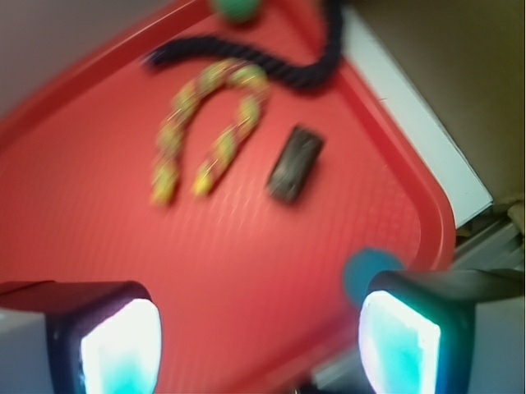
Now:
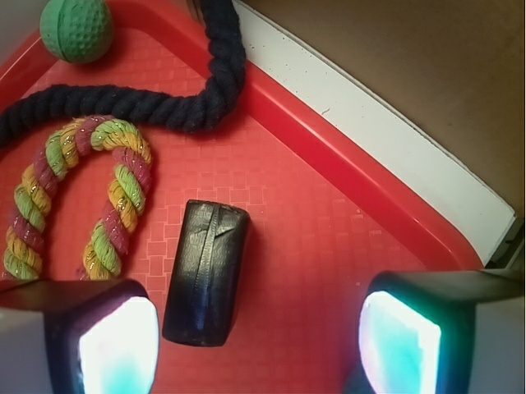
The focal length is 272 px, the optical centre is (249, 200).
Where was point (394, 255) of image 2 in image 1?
[399, 199]
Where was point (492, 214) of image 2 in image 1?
[474, 196]
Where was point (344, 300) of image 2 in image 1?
[359, 214]
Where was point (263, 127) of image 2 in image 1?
[341, 98]
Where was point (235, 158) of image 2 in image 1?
[317, 113]
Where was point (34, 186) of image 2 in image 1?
[192, 95]
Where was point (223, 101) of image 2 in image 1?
[322, 74]
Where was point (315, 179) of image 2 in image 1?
[364, 139]
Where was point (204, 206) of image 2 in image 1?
[302, 128]
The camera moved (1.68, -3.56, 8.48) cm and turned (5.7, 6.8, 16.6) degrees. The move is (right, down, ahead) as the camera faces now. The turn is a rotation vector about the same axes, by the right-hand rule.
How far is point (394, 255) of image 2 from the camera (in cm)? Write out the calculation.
Same point in image 1: (399, 199)
Lens distortion: small
Without the rotation = (399, 199) rotated by (-5.7, -6.8, -16.6) degrees = (357, 189)
Shift in y = 189 - 255 = -66 px
Pixels from centre = 189 - 200 = -11 px
Depth = (focal length × move down - pixels from centre × move ahead) / shift = (272 × (-3.56) - (-11) × 8.48) / (-66) = (-968.32 - (-93.28)) / (-66) = -875.04 / (-66) = 13.3 cm
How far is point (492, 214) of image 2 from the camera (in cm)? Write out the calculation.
Same point in image 1: (474, 196)
Lens distortion: too large to triangulate
Estimated depth ≈ 12.9 cm
